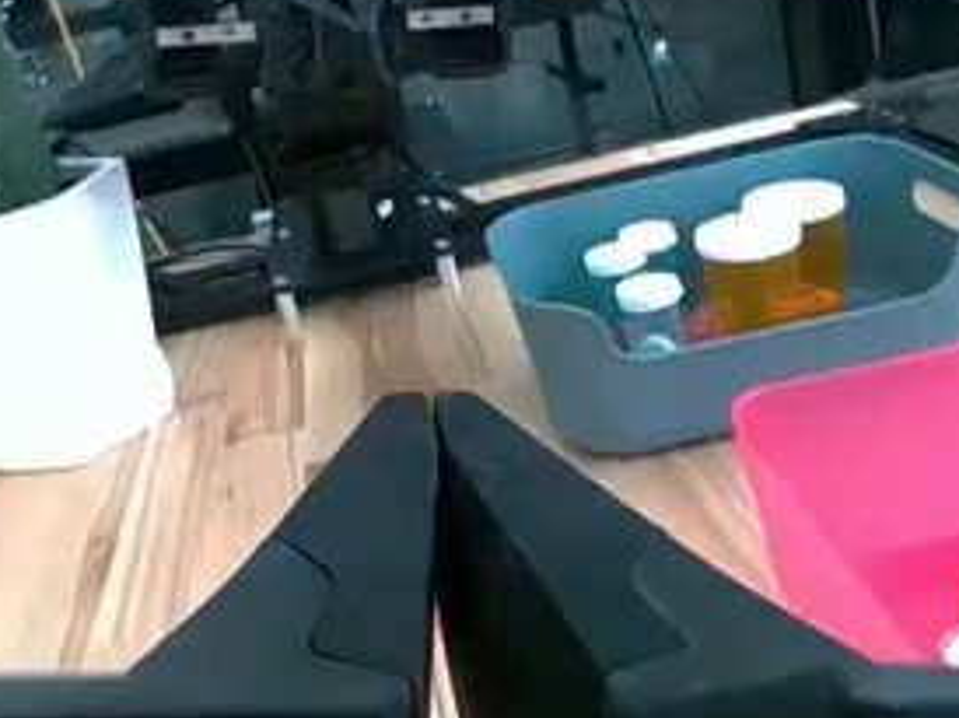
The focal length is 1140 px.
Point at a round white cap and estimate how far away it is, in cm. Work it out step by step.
Location: (743, 239)
Endpoints: (694, 239), (799, 239)
Apparent size = 799 - 694 = 105 px
Physical size ≈ 4.5 cm
Depth = focal length · physical size / apparent size = 1140 · 4.5 / 105 = 48.9 cm
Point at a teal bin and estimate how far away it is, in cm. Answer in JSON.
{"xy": [635, 404], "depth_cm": 47.1}
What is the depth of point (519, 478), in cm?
8.5
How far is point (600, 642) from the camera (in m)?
0.061
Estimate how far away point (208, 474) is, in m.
0.563
